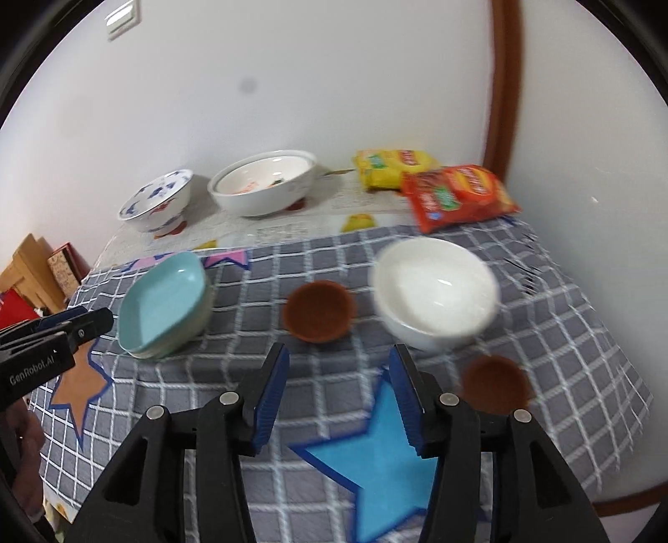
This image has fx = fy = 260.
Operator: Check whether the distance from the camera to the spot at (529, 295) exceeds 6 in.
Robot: Yes
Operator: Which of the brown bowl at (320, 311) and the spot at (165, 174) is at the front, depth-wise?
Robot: The brown bowl at (320, 311)
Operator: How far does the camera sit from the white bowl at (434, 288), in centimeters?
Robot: Roughly 22.9 cm
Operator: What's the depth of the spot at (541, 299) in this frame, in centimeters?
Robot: Roughly 21.7 cm
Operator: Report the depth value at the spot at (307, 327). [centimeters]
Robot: Roughly 21.4 cm
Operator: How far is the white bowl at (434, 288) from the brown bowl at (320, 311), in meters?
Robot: Roughly 0.108 m
